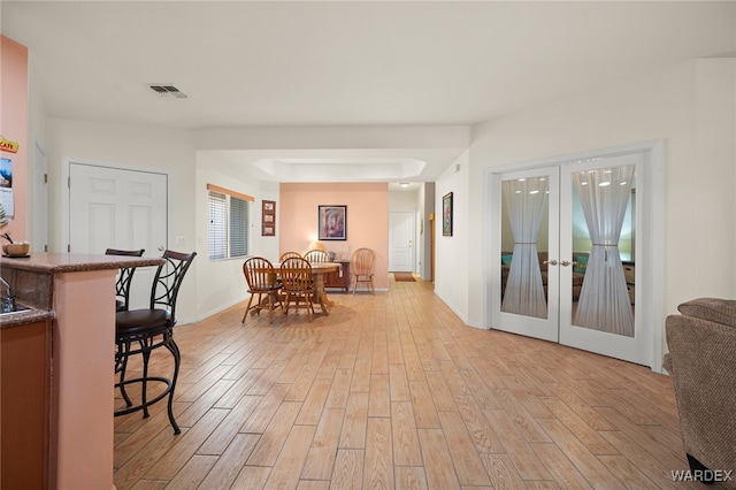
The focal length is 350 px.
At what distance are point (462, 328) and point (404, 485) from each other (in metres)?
2.91

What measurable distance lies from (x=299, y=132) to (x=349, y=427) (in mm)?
3564

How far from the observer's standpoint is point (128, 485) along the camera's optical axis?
1557 mm

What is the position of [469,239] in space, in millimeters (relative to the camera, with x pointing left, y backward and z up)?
(-1308, -4441, 67)

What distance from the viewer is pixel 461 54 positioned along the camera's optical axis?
2.65m

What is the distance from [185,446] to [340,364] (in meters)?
1.43

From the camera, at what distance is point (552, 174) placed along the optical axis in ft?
12.1

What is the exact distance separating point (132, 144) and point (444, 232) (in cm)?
474

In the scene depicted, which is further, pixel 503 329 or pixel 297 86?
pixel 503 329

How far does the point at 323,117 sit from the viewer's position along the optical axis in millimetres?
4070

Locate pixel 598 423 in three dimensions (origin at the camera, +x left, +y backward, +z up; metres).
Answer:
(-1.39, -2.08, -1.08)

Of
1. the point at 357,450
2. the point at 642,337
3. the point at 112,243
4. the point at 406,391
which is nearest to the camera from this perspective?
the point at 357,450

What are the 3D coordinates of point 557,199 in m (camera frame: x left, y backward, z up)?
(-2.00, -3.66, 0.48)

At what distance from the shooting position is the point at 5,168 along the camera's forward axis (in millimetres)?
2301

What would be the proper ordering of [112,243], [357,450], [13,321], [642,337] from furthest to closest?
1. [112,243]
2. [642,337]
3. [357,450]
4. [13,321]

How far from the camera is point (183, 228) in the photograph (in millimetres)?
4488

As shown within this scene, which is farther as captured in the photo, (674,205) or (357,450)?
(674,205)

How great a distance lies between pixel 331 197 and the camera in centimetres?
743

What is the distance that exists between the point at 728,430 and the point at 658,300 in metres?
1.89

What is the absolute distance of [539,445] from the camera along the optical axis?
1862mm

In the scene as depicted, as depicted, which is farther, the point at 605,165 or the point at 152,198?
the point at 152,198

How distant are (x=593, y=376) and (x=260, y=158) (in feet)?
15.1

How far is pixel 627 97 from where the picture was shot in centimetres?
309
